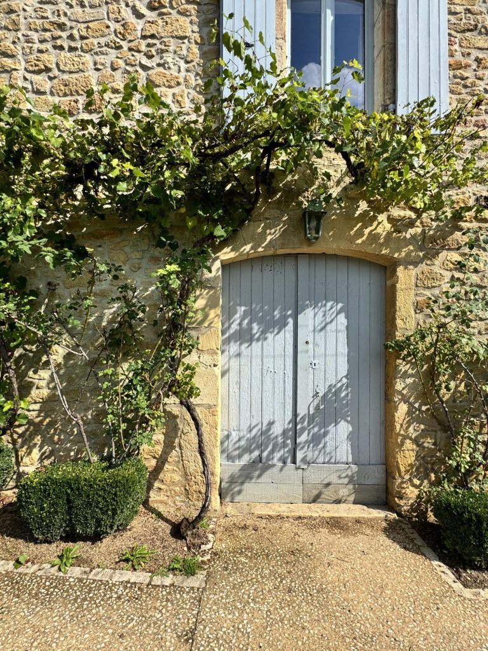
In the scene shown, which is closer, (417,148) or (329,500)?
(417,148)

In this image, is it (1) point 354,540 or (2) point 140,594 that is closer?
(2) point 140,594

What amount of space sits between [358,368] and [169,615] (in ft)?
7.62

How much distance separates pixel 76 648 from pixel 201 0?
4.77 meters

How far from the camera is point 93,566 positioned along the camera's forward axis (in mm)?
2379

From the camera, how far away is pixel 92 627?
195cm

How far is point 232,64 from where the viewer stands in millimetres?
3088

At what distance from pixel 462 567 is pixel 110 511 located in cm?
253

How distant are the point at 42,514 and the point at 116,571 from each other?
2.24 ft

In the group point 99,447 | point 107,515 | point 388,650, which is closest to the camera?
point 388,650

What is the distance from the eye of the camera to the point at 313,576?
2367mm

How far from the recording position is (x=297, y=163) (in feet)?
9.13

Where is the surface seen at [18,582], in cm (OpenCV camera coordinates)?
(-143, 163, 224)

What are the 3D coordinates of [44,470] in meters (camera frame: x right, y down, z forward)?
(-1.58, 1.14, 2.80)

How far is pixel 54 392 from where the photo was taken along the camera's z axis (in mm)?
3125

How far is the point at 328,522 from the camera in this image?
2.99 m

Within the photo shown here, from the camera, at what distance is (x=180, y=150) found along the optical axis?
8.38ft

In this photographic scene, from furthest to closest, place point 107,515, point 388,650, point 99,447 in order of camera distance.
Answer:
point 99,447 → point 107,515 → point 388,650

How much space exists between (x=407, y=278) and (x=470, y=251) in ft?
1.94

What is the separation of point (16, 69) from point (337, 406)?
14.0 feet

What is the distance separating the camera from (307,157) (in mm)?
2709

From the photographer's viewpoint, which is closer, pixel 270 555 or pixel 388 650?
pixel 388 650

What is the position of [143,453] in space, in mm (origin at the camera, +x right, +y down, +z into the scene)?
(-868, 1110, 3074)
